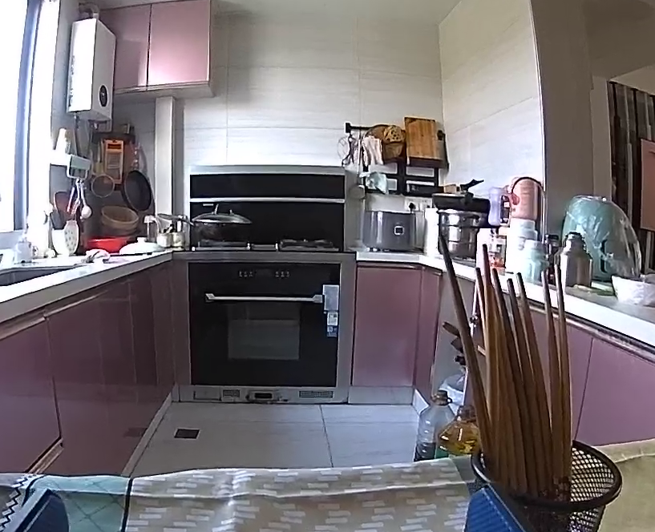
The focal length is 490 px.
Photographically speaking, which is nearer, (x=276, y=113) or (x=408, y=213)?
(x=408, y=213)

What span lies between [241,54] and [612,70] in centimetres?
264.1

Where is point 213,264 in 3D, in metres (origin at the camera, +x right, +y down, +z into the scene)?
(-0.554, -0.012, 2.382)

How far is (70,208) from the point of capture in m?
2.094

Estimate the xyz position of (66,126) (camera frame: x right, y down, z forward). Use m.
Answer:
(-1.289, -0.767, 2.209)

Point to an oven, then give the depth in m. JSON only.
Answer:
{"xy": [269, 328], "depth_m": 2.444}

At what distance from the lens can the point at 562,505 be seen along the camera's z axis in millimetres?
194

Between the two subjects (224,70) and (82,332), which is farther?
(224,70)

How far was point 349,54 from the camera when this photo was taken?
2.918m

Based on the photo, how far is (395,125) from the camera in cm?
297.8

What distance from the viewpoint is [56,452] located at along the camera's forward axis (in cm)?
97.5

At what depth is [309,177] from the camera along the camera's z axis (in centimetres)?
282.9

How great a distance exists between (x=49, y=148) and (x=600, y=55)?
11.510 feet

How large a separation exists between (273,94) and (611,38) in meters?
2.291

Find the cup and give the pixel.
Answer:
(584, 493)

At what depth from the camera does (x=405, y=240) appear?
103.44 inches

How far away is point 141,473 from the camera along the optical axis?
1.642m

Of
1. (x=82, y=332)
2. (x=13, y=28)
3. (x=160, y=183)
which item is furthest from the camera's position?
(x=160, y=183)

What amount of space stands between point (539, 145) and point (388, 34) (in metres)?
1.535
